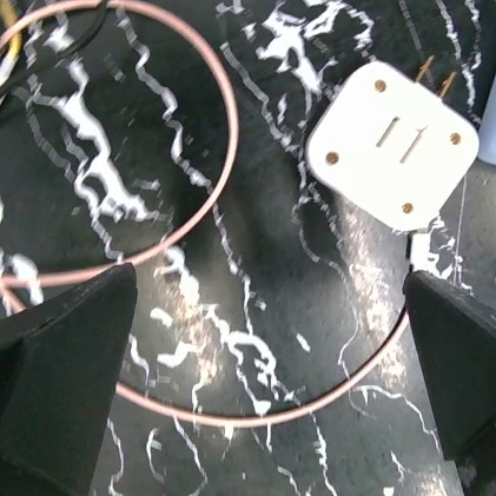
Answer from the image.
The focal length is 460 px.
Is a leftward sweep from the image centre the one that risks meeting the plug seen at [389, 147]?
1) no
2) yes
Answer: 1
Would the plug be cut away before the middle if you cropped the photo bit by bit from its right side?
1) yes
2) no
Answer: 1
